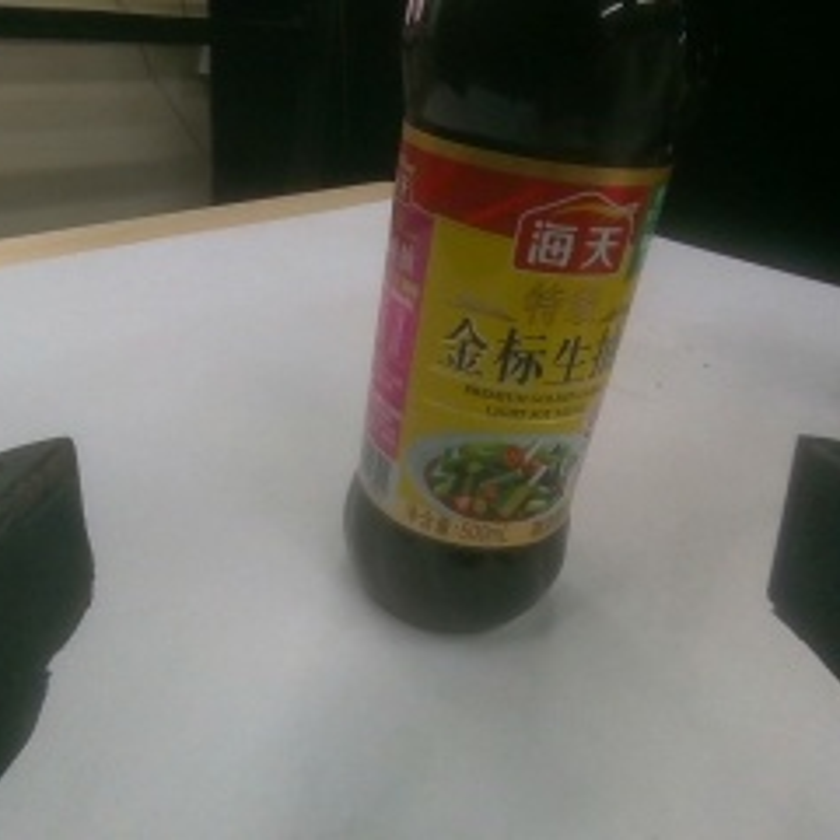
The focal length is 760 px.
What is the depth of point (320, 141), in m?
1.372
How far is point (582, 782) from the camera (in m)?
0.187
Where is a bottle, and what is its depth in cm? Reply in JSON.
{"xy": [498, 330], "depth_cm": 16.8}
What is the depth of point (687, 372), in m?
0.396
